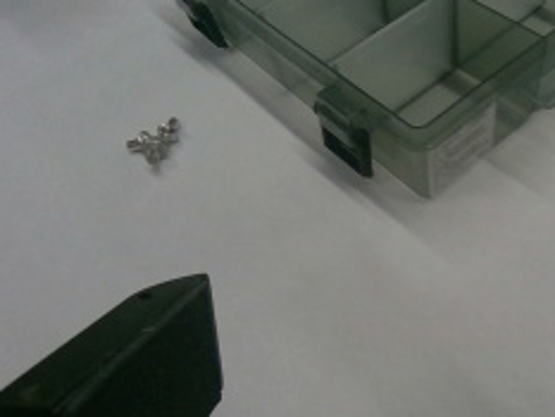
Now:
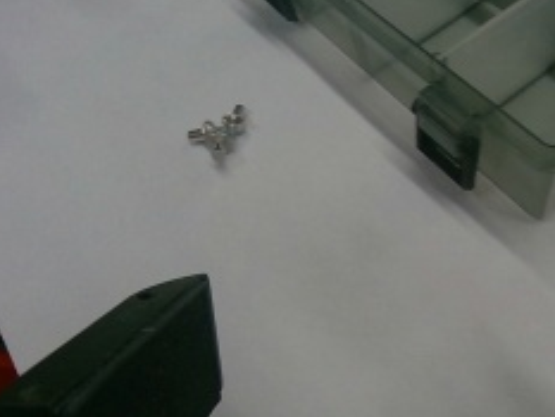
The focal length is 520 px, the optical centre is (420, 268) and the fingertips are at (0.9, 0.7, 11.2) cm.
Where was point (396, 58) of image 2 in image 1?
[303, 70]
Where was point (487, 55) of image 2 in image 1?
[376, 64]
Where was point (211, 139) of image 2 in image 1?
[147, 147]
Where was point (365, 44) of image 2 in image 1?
[280, 62]
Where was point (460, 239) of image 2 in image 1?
[362, 220]
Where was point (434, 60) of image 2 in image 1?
[327, 67]
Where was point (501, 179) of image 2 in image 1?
[394, 167]
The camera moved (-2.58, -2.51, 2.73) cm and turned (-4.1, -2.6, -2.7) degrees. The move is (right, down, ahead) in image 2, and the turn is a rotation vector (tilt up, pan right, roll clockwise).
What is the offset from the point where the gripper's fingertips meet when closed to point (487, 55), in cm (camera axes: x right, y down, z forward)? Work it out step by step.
In image 1: (376, 64)
Lens distortion: small
Corrected for the turn = (376, 64) rotated by (4.1, 2.6, 2.7) degrees = (409, 19)
Parallax in x = 409 - 487 = -78 px
Pixels from centre = 409 - 420 = -11 px
Depth = (focal length · move right - pixels from centre · move ahead) / parallax = (520 · (-2.58) - (-11) · 2.73) / (-78) = (-1341.6 - (-30.03)) / (-78) = -1311.57 / (-78) = 16.8 cm
Right of the camera = (x - centre x) · depth / focal length = (487 - 420) · 16.8 / 520 = 2.2 cm
Down from the camera = (y - centre y) · depth / focal length = (55 - 268) · 16.8 / 520 = -6.9 cm
Offset = (right, down, depth) - fingertips = (2.2, -6.9, 16.8) - (0.9, 0.7, 11.2) = (1.3, -7.6, 5.6) cm
If I closed now, would that point be between the fingertips? no
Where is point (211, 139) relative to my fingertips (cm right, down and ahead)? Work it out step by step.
In image 1: (147, 147)
Lens distortion: small
Corrected for the turn = (147, 147) rotated by (4.1, 2.6, 2.7) degrees = (178, 98)
Parallax in y = 98 - 139 = -41 px
Pixels from centre = 98 - 268 = -170 px
Depth = (focal length · move down - pixels from centre · move ahead) / parallax = (520 · (-2.51) - (-170) · 2.73) / (-41) = (-1305.2 - (-464.1)) / (-41) = -841.1 / (-41) = 20.5 cm
Right of the camera = (x - centre x) · depth / focal length = (211 - 420) · 20.5 / 520 = -8.2 cm
Down from the camera = (y - centre y) · depth / focal length = (139 - 268) · 20.5 / 520 = -5.1 cm
Offset = (right, down, depth) - fingertips = (-8.2, -5.1, 20.5) - (0.9, 0.7, 11.2) = (-9.1, -5.8, 9.3) cm
If I closed now, would that point be between the fingertips? no
